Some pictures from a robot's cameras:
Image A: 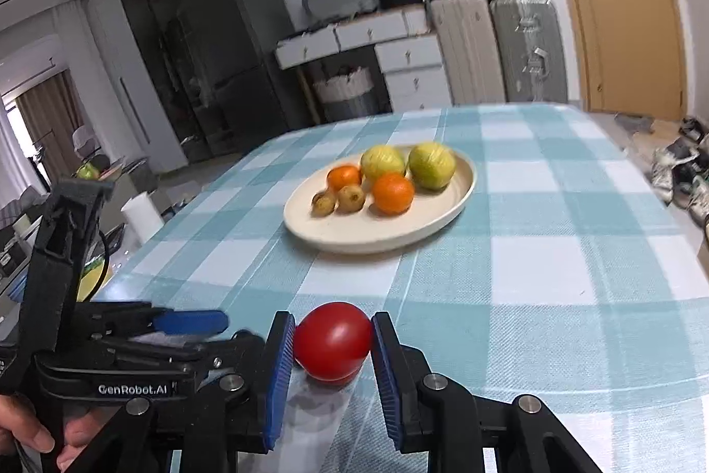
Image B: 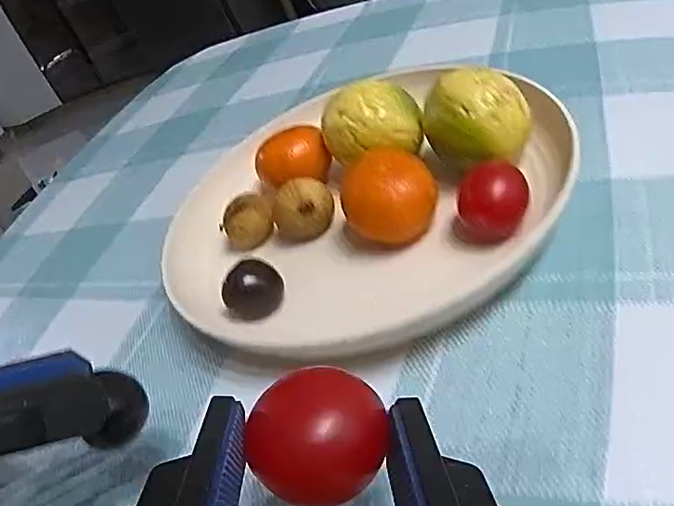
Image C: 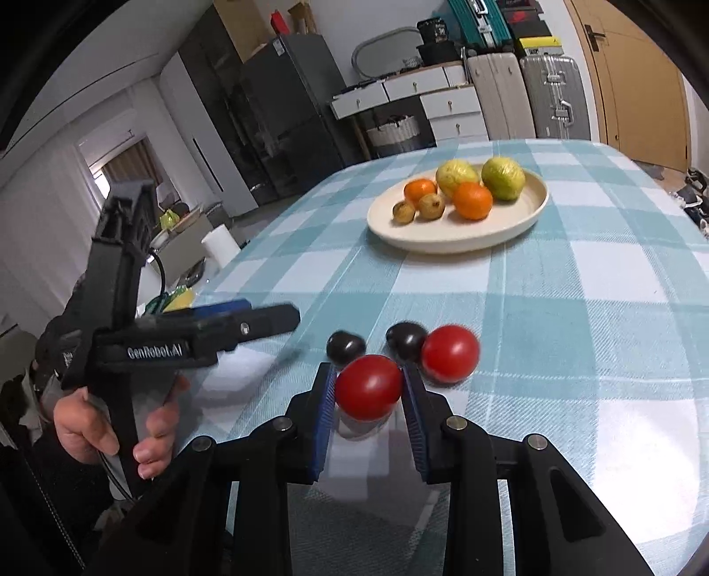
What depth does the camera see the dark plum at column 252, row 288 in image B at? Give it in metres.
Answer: 0.233 metres
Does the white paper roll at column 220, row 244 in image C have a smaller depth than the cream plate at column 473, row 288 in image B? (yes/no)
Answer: No
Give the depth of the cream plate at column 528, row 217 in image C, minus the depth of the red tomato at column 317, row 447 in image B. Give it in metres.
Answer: 0.070 metres
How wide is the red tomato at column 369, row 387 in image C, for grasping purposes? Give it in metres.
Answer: 0.027 metres
